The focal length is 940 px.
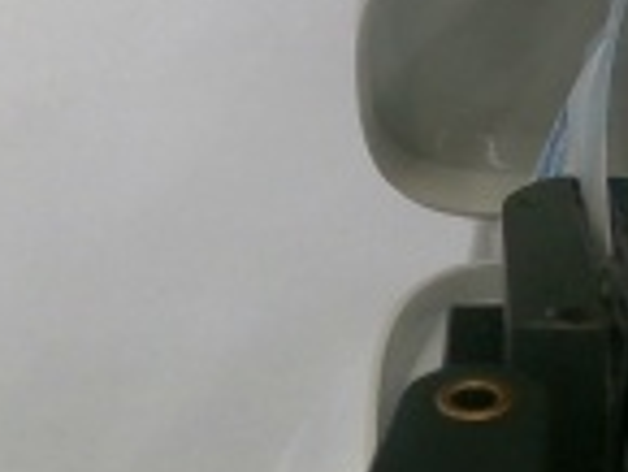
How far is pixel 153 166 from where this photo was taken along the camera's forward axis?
12.59 inches

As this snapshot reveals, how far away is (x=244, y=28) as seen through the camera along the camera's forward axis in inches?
13.45

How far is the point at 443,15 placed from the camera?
0.483 ft

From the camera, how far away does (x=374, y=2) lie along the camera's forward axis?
14.2 centimetres

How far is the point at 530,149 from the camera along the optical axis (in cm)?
17.6

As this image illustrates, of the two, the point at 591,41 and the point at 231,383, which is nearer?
the point at 591,41

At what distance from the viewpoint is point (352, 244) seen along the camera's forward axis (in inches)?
11.84

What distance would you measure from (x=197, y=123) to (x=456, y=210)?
0.159 meters

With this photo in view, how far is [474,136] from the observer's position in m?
0.174

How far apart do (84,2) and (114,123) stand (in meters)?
0.052

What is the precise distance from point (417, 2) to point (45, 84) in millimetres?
218

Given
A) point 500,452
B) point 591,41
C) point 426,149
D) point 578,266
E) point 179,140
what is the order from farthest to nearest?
point 179,140
point 426,149
point 591,41
point 578,266
point 500,452

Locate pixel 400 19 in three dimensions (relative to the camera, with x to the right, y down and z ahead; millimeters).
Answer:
(14, -33, 147)

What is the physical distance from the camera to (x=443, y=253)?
0.297 meters

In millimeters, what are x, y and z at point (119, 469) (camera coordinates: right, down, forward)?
(-52, 66, 277)

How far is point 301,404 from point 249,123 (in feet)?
0.324
